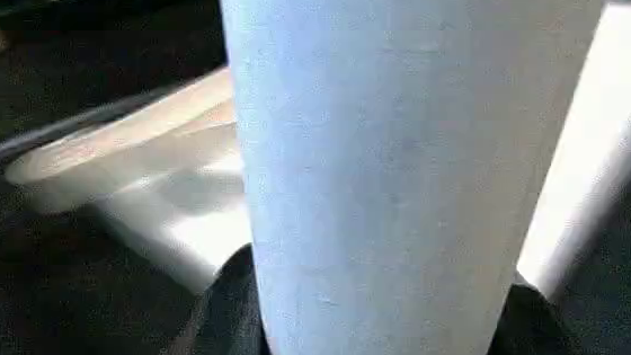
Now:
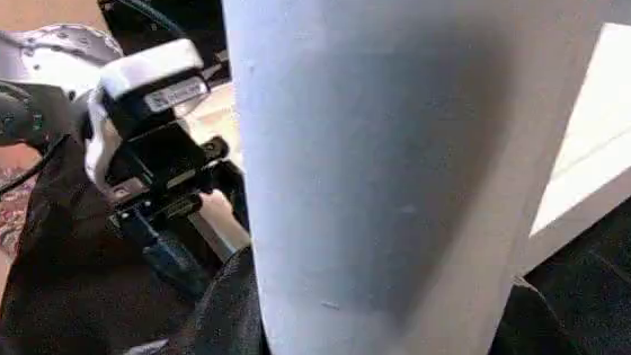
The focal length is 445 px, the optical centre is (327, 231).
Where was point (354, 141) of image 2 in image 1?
moved
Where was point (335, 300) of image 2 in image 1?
moved
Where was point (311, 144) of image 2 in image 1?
moved
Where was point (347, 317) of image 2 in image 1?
moved
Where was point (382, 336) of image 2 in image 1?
moved
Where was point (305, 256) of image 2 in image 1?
moved
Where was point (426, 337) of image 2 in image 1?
moved
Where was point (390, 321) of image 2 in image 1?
moved
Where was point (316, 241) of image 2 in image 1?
moved
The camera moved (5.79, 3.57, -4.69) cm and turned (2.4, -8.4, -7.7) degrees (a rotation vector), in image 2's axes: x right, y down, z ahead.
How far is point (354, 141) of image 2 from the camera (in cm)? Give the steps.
In image 1: it moved, so can't triangulate
Depth by eye ≈ 4.7 cm
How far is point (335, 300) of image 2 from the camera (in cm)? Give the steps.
In image 1: it moved, so can't triangulate
Depth by eye ≈ 5.8 cm
